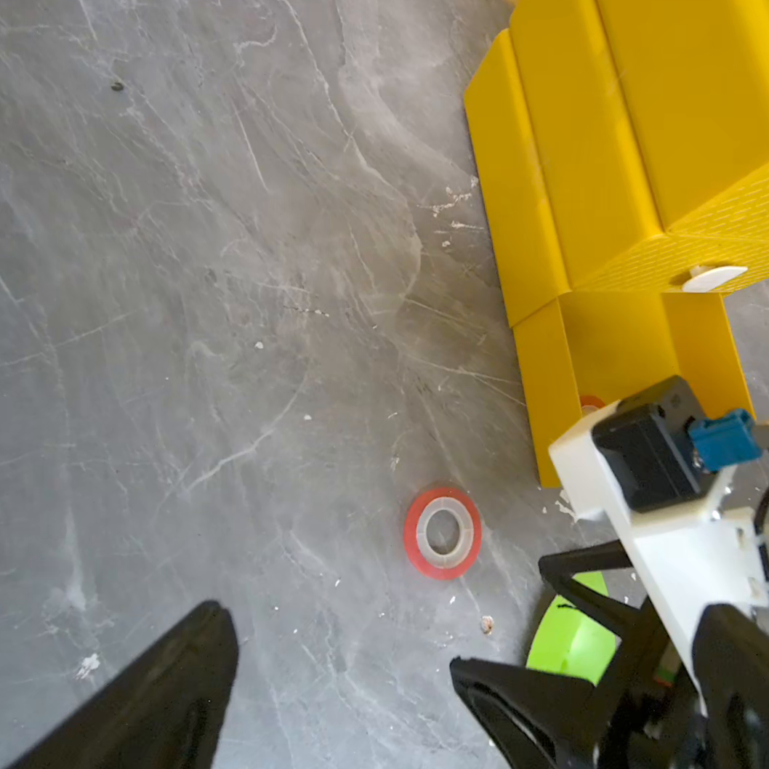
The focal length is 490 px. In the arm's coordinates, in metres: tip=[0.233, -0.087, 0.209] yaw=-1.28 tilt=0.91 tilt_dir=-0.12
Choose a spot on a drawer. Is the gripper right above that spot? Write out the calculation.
Drawer: pixel (626, 355)
Spot straight below the gripper: (287, 572)
Gap right in the picture: about 0.276 m
Gap up in the picture: about 0.162 m
Picture right, in the arm's axes = (cos(yaw), sin(yaw)) = (cos(-1.28), sin(-1.28)) = (0.287, -0.958)
Picture up, in the arm's axes = (-sin(yaw), cos(yaw)) = (0.958, 0.287)
Move = gap right * picture right + gap up * picture up = 0.276 * (0.287, -0.958) + 0.162 * (0.958, 0.287) = (0.234, -0.218) m
Target = tip + move = (0.233, -0.087) + (0.234, -0.218) = (0.467, -0.305) m
Length of the move = sqrt(0.234^2 + (-0.218)^2) = 0.320 m
Lined up (within 0.02 m)? 0.320 >= 0.02, so no
